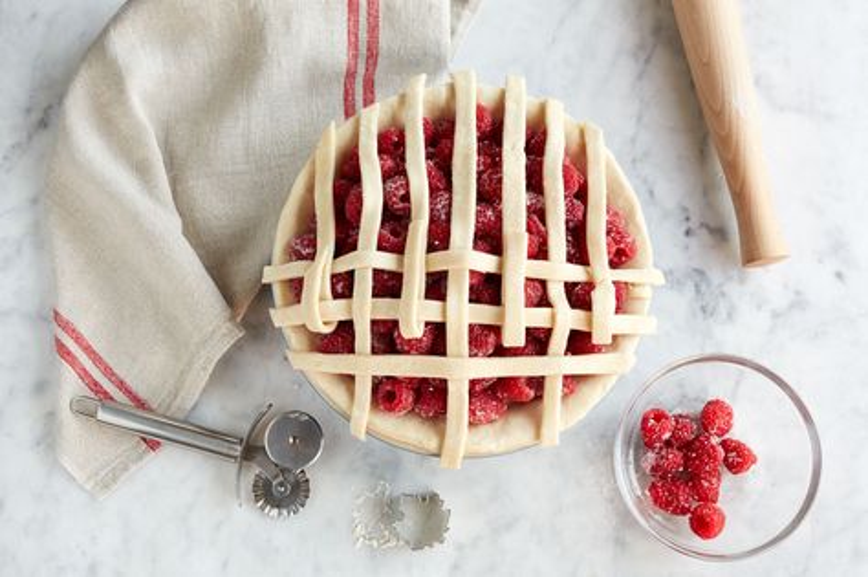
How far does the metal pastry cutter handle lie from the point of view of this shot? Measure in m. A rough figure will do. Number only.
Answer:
1.2
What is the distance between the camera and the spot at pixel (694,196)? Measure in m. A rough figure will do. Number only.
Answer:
1.3
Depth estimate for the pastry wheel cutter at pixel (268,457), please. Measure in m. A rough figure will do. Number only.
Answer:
1.2
